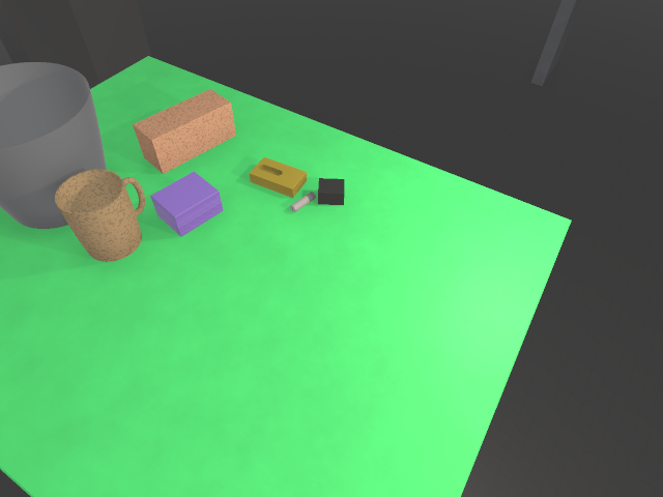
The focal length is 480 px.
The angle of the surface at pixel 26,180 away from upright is 9°.
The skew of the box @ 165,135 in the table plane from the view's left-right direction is 45°.
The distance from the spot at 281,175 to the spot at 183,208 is 18.9cm.
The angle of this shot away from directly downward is 40°.
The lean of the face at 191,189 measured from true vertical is 90°.
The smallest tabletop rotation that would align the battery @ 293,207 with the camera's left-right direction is 46°.
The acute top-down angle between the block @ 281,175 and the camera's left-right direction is 26°.
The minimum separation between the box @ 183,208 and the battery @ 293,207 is 11.7cm.
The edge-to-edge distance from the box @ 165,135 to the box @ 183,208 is 8.4cm.
